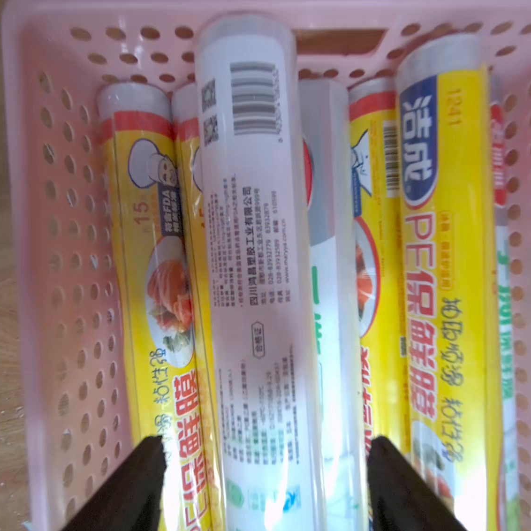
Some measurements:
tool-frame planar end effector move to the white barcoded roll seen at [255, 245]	0.2 centimetres left, 4.1 centimetres up
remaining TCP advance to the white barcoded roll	5.5 centimetres
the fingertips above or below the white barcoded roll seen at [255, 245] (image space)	below
